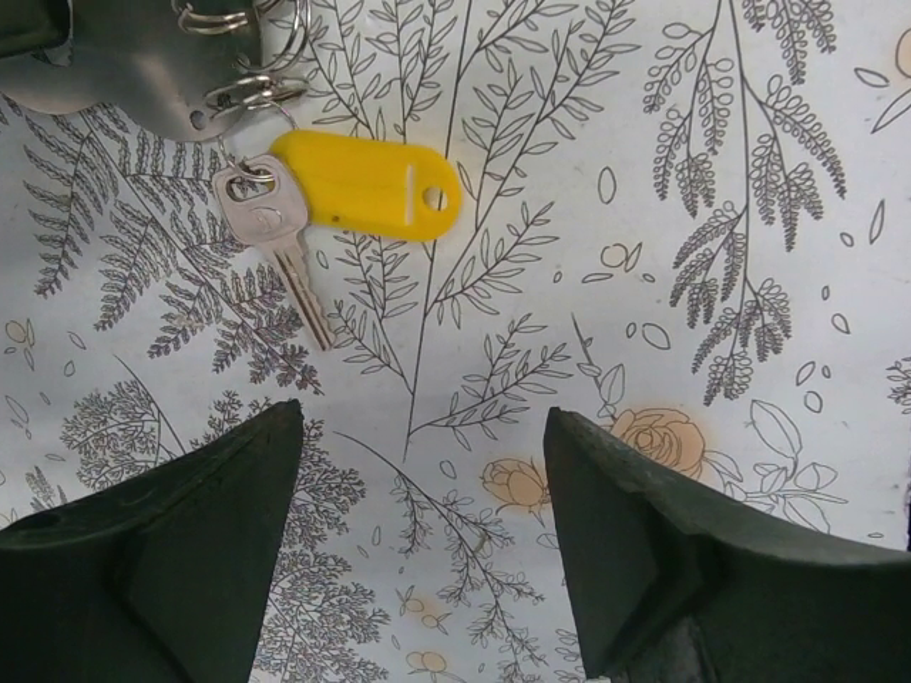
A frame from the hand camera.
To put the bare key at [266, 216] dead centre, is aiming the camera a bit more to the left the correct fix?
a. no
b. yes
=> b.
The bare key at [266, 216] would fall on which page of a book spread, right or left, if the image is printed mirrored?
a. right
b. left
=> a.
